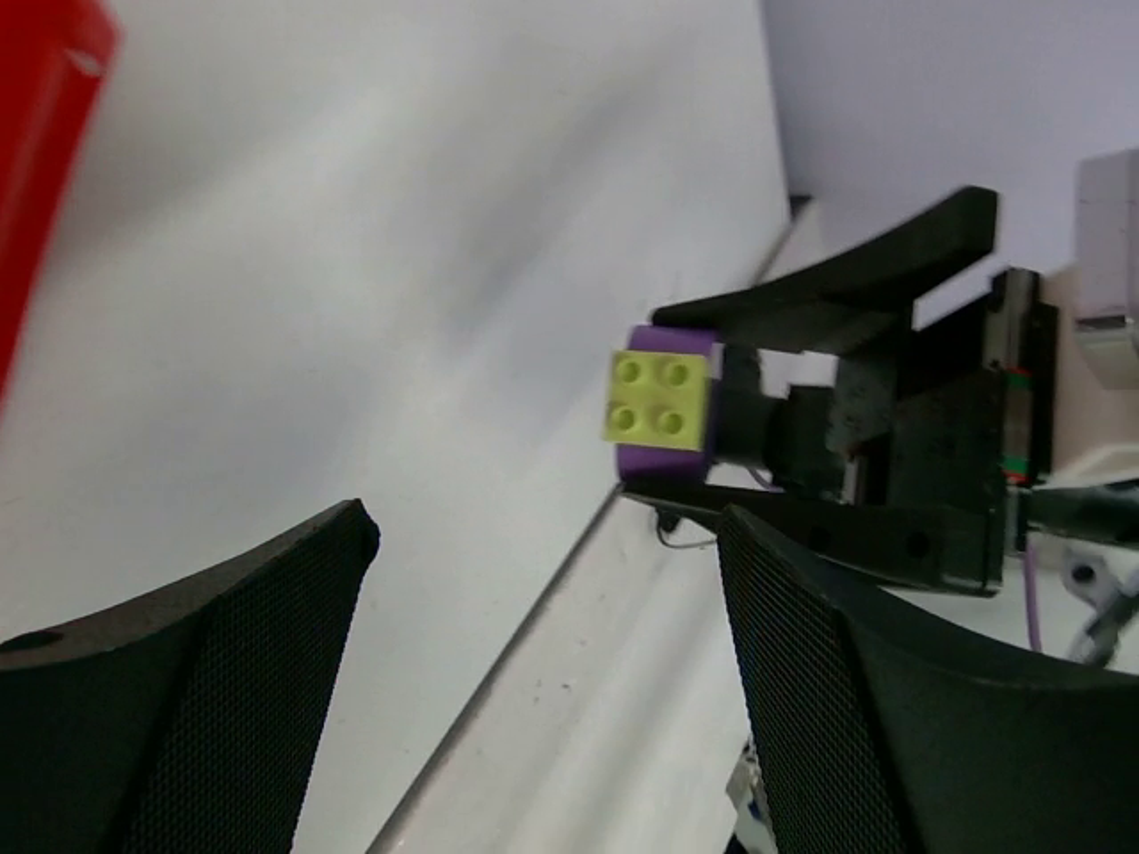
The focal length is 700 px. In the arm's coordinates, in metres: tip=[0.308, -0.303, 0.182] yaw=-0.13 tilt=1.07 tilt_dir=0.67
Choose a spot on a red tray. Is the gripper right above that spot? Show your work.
Red tray: at (57, 43)
Where the gripper would land: (188, 418)
Error right in the image ~ -0.040 m
Error up in the image ~ 0.108 m
Image right, in the arm's axes = (cos(yaw), sin(yaw)) = (cos(-0.13), sin(-0.13)) = (0.992, -0.130)
Image up, in the arm's axes = (-sin(yaw), cos(yaw)) = (0.130, 0.992)
Move = error right * image right + error up * image up = -0.040 * (0.992, -0.130) + 0.108 * (0.130, 0.992) = (-0.026, 0.112) m
New position = tip + move = (0.308, -0.303) + (-0.026, 0.112) = (0.282, -0.191) m
Distance to move = sqrt((-0.026)**2 + 0.112**2) = 0.115 m
Lined up (within 0.02 m)? 0.115 >= 0.02, so no
